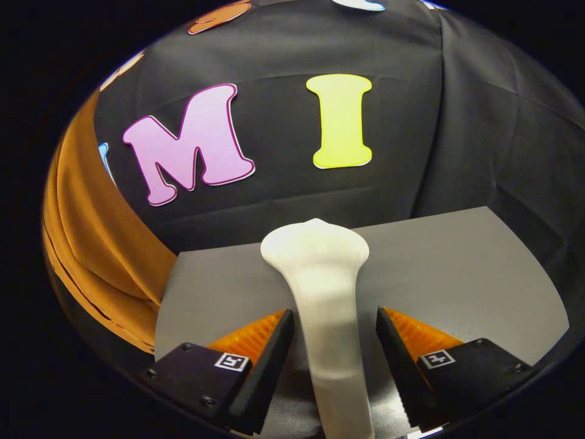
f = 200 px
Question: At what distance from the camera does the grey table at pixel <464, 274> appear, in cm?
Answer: 13.7 cm

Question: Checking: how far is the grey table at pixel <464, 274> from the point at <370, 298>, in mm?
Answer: 106 mm

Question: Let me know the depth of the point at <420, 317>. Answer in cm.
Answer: 12.3 cm

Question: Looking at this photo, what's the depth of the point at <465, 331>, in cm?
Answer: 9.2 cm

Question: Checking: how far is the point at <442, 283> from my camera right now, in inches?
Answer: 5.5 in

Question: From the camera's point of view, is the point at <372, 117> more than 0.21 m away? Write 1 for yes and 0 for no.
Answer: 1

